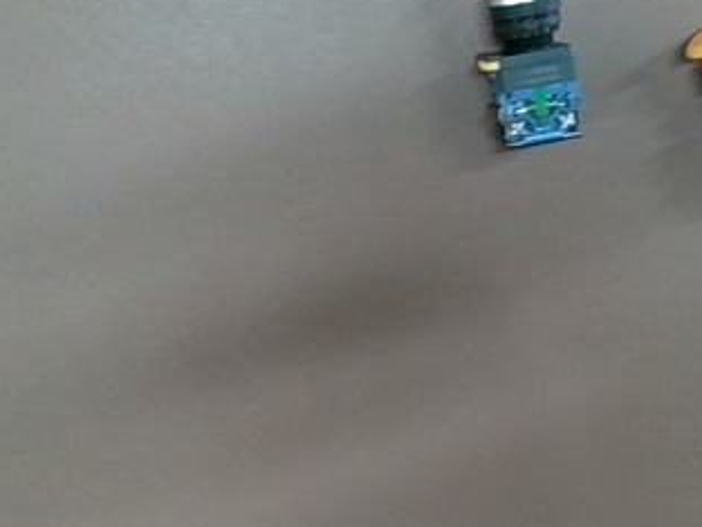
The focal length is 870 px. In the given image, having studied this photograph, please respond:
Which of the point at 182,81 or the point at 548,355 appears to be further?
the point at 548,355

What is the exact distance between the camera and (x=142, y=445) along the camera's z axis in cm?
44.5

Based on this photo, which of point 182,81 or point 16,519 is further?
point 16,519

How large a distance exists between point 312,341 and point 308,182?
7.9 centimetres

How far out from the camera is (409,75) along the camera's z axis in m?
0.41

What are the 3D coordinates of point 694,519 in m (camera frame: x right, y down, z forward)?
(0.189, 0.141, 0.465)

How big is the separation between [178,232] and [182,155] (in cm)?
3.6

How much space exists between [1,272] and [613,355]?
30.7 centimetres

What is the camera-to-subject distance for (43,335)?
42.9 centimetres

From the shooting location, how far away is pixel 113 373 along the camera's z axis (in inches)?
17.14

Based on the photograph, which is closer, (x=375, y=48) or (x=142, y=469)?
(x=375, y=48)

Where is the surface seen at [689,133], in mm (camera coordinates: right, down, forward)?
(160, -61, 415)

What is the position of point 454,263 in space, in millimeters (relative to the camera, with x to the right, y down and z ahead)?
(50, 1, 427)

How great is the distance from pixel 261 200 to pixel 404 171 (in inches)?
2.72

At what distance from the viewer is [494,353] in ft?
1.44

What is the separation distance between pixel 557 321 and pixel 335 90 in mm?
157

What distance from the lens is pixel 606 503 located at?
0.46 m

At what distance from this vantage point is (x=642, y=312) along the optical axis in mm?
436

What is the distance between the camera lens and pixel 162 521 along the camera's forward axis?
0.46 m

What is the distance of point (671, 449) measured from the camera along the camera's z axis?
1.490 ft

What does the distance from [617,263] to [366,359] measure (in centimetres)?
13.3
